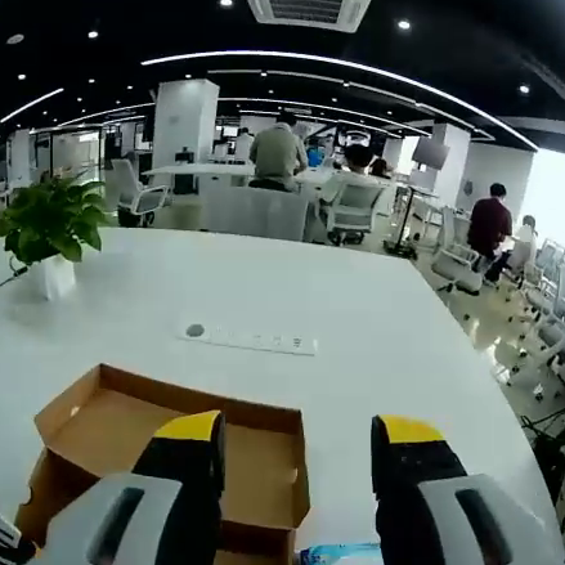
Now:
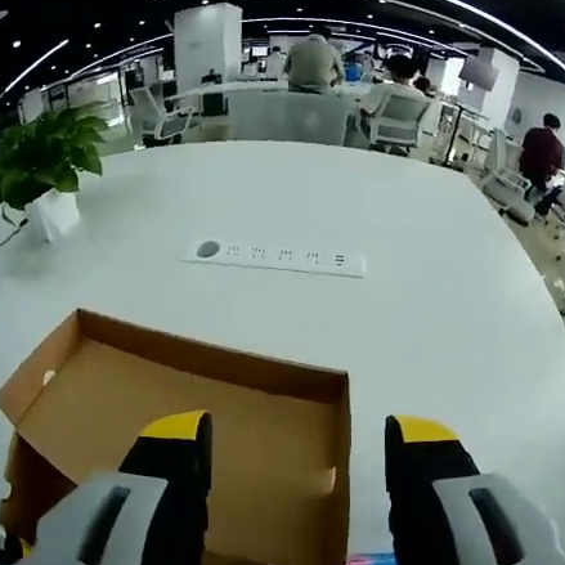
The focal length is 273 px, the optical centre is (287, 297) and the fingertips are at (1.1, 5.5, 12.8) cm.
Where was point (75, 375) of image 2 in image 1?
[95, 411]
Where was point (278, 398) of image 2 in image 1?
[253, 430]
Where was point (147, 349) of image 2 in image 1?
[154, 396]
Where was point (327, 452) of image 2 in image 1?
[289, 460]
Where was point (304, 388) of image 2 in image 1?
[271, 422]
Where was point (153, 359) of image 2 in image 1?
[158, 404]
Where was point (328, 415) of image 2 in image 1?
[289, 440]
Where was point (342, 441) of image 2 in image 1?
[300, 454]
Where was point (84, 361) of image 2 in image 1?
[102, 402]
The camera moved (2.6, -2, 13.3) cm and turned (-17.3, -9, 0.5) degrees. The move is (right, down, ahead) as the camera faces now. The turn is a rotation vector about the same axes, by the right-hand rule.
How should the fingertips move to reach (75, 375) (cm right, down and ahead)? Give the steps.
In image 1: (95, 411)
Lens distortion: too large to triangulate
Depth by eye ~ 21.4 cm
Right of the camera ~ -22.4 cm
Down from the camera ~ 8.2 cm
Offset = (right, down, depth) - fingertips = (-22.4, 8.2, 21.4) - (1.1, 5.5, 12.8) = (-23.5, 2.7, 8.6) cm
Between the fingers? no
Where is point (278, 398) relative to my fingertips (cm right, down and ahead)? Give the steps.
In image 1: (253, 430)
Lens distortion: too large to triangulate
Depth by eye ~ 23.6 cm
Right of the camera ~ -0.8 cm
Down from the camera ~ 9.2 cm
Offset = (right, down, depth) - fingertips = (-0.8, 9.2, 23.6) - (1.1, 5.5, 12.8) = (-1.9, 3.7, 10.8) cm
Between the fingers? no
